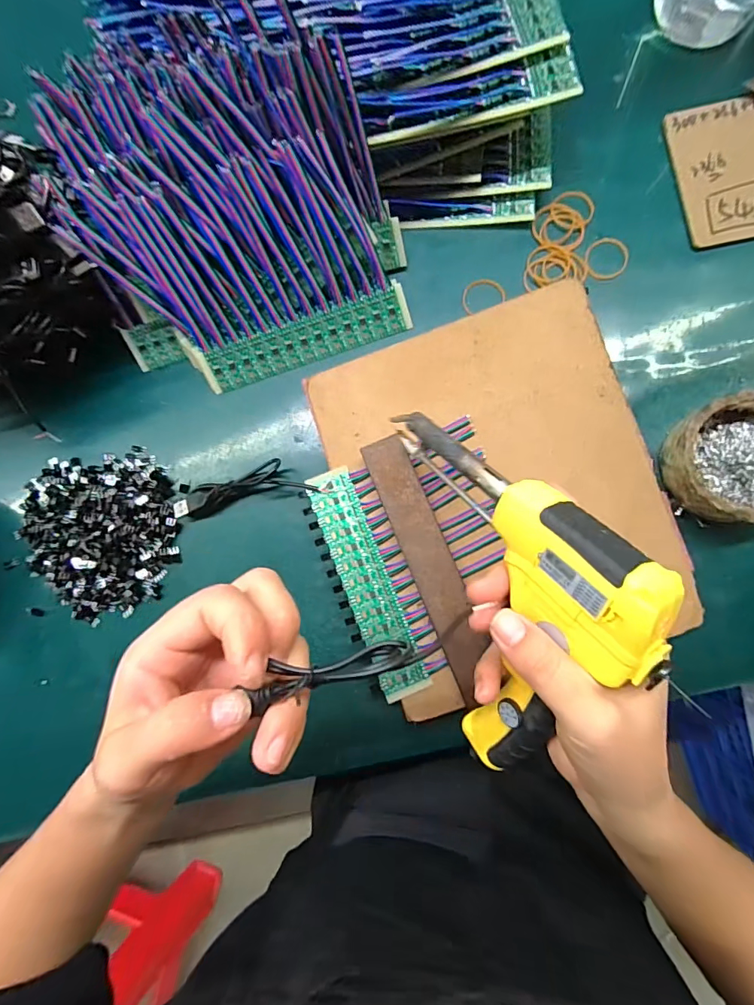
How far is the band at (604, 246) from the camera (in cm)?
33.0
